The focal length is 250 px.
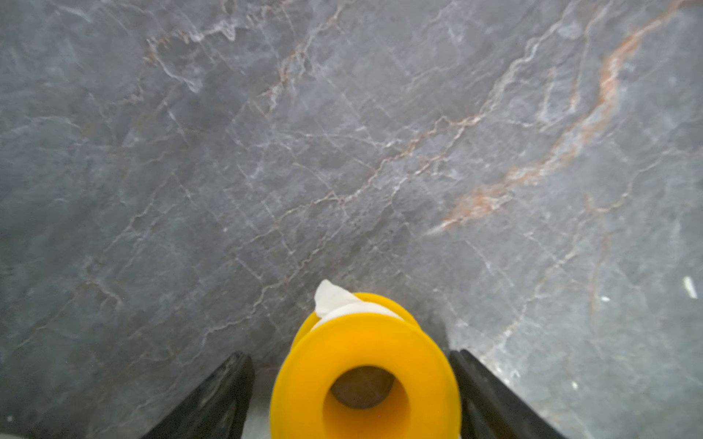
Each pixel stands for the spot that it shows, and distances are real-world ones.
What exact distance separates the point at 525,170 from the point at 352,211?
7.5cm

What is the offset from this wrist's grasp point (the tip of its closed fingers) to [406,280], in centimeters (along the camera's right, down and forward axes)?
(2.3, -2.8, 0.5)

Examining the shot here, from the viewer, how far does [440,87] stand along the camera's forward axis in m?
0.103

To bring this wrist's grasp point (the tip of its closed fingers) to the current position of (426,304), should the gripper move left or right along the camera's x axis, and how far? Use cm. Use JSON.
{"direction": "right", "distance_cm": 3.1}

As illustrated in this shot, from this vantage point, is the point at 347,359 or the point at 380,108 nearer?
the point at 347,359

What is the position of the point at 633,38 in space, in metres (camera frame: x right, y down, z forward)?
(0.122, -0.074, 0.106)

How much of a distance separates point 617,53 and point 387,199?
0.116 meters

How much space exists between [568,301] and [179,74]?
0.183 metres

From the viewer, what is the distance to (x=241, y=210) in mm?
100

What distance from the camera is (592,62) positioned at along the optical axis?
10.5 cm

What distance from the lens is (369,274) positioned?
10.0cm

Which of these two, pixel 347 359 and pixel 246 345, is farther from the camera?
pixel 246 345

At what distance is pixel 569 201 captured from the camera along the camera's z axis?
0.103 m

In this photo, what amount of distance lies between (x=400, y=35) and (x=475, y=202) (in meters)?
0.073

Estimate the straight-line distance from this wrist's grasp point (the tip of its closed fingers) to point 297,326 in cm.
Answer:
2.4

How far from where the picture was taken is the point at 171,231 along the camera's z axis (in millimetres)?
99

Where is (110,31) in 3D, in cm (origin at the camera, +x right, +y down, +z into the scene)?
(-9.8, -7.4, 10.1)

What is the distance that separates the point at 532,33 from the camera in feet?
0.344

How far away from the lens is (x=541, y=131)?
10.4 cm

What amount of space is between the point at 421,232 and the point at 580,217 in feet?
0.220

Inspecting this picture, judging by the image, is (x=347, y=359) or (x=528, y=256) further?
(x=528, y=256)

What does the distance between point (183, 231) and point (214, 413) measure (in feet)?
0.205

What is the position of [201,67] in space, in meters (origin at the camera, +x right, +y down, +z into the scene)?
(-0.061, -0.060, 0.101)

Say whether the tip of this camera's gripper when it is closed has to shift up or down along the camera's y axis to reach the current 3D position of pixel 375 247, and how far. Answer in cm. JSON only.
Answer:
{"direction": "up", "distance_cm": 4.1}

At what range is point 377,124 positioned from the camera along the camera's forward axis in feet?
0.335
